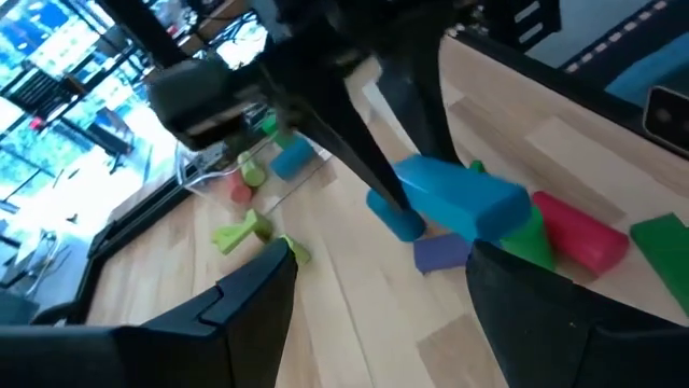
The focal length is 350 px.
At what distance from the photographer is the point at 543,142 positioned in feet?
1.001

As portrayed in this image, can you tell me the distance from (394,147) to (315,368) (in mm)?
247

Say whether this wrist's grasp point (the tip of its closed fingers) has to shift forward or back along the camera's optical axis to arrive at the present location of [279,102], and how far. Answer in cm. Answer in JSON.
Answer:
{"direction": "forward", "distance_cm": 3.7}

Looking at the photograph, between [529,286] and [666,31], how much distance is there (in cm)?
169.9

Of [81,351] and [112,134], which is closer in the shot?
[81,351]

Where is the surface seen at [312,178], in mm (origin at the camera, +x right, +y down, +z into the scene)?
(-46, -25, 461)

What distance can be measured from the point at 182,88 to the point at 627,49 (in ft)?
5.437

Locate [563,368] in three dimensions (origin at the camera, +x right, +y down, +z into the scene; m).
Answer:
(0.040, 0.032, 0.065)

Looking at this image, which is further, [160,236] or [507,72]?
[160,236]

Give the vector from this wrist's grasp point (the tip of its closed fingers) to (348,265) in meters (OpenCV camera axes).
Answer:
(-0.010, 0.048, 0.235)

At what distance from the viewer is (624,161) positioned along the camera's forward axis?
25.9 cm

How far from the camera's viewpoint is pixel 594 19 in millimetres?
1457

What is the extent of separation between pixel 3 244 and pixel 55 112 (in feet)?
4.600

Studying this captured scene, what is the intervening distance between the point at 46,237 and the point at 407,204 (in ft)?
15.028

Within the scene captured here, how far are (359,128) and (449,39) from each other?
0.391 metres

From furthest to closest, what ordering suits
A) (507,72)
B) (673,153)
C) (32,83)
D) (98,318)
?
(32,83) → (98,318) → (507,72) → (673,153)

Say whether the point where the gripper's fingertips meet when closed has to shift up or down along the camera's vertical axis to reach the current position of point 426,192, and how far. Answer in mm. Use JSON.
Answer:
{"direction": "up", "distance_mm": 21}

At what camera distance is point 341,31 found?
0.154 m

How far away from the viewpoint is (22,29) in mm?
3123

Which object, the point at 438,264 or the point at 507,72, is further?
the point at 507,72

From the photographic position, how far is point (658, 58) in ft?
1.906

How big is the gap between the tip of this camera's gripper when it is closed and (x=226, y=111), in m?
0.090

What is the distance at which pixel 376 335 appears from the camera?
287mm

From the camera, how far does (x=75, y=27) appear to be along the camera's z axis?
10.598 ft

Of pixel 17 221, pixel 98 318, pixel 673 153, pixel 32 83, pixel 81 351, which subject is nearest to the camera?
pixel 81 351

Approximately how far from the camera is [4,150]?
3444mm

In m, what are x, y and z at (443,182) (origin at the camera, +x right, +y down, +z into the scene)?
(0.040, -0.006, 0.148)
